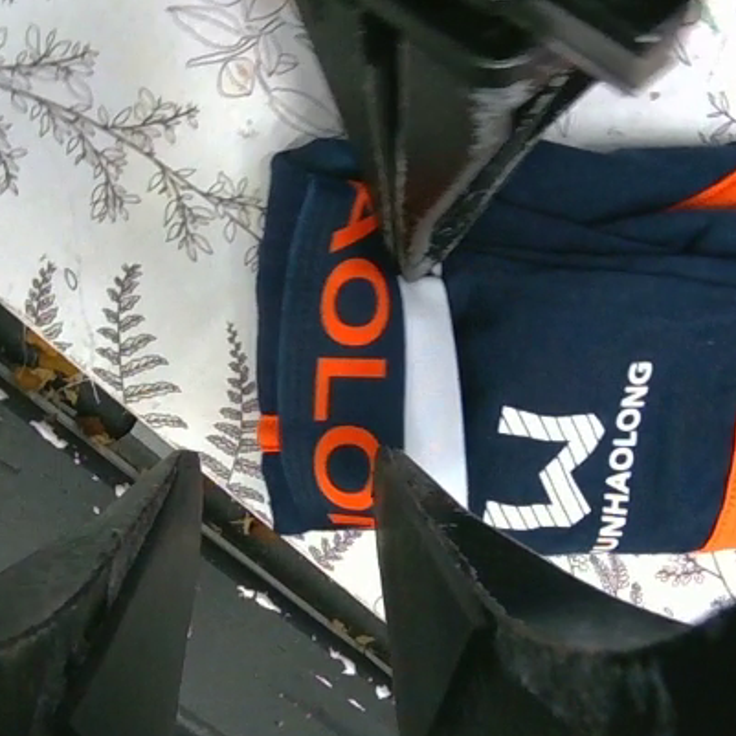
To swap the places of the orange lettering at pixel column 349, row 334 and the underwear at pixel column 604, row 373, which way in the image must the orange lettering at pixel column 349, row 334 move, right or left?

right

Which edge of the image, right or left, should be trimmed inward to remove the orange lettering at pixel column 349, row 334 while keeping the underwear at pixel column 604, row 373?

left

